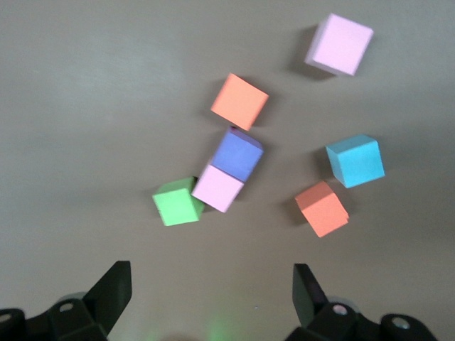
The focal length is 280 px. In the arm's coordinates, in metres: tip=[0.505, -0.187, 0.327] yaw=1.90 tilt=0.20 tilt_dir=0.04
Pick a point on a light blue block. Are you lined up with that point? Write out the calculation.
Light blue block: pixel (354, 156)
Where the gripper would land: (232, 165)
Offset right in the image ≈ 0.184 m
Offset up in the image ≈ 0.012 m
Image right, in the arm's axes = (cos(yaw), sin(yaw)) = (cos(1.90), sin(1.90)) = (-0.323, 0.946)
Image up, in the arm's axes = (-sin(yaw), cos(yaw)) = (-0.946, -0.323)
Move = offset right × image right + offset up × image up = 0.184 × (-0.323, 0.946) + 0.012 × (-0.946, -0.323) = (-0.071, 0.170) m
Goal = tip + move = (0.505, -0.187) + (-0.071, 0.170) = (0.434, -0.017) m
Distance to move = √((-0.071)² + 0.170²) = 0.184 m
Lined up (within 0.02 m)? 0.184 ≥ 0.02, so no
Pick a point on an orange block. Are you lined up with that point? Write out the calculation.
Orange block: pixel (239, 102)
Where the gripper would land: (232, 165)
Offset right in the image ≈ 0.011 m
Offset up in the image ≈ 0.094 m
Image right, in the arm's axes = (cos(yaw), sin(yaw)) = (cos(1.90), sin(1.90)) = (-0.323, 0.946)
Image up, in the arm's axes = (-sin(yaw), cos(yaw)) = (-0.946, -0.323)
Move = offset right × image right + offset up × image up = 0.011 × (-0.323, 0.946) + 0.094 × (-0.946, -0.323) = (-0.092, -0.020) m
Goal = tip + move = (0.505, -0.187) + (-0.092, -0.020) = (0.413, -0.207) m
Distance to move = √((-0.092)² + (-0.020)²) = 0.094 m
Lined up (within 0.02 m)? 0.094 ≥ 0.02, so no
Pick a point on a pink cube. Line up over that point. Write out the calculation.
Pink cube: pixel (217, 188)
Where the gripper would land: (232, 165)
Offset right in the image ≈ -0.025 m
Offset up in the image ≈ -0.037 m
Image right, in the arm's axes = (cos(yaw), sin(yaw)) = (cos(1.90), sin(1.90)) = (-0.323, 0.946)
Image up, in the arm's axes = (-sin(yaw), cos(yaw)) = (-0.946, -0.323)
Move = offset right × image right + offset up × image up = -0.025 × (-0.323, 0.946) + (-0.037) × (-0.946, -0.323) = (0.043, -0.012) m
Goal = tip + move = (0.505, -0.187) + (0.043, -0.012) = (0.548, -0.199) m
Distance to move = √(0.043² + (-0.012)²) = 0.045 m
Lined up before moving (within 0.02 m)? 0.045 ≥ 0.02, so no
